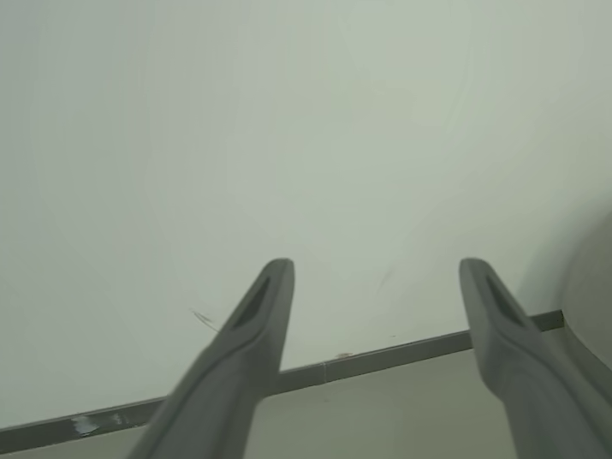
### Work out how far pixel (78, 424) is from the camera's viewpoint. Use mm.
Pixel (78, 424) sits about 682 millimetres away.

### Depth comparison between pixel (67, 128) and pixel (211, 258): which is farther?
That would be pixel (211, 258).

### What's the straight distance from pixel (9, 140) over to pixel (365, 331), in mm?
They're about 520 millimetres apart.

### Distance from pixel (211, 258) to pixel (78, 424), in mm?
Estimated: 345 millimetres.

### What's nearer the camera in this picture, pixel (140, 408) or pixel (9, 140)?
Pixel (9, 140) is closer to the camera.

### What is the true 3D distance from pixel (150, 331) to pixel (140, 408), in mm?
That's roughly 151 millimetres.

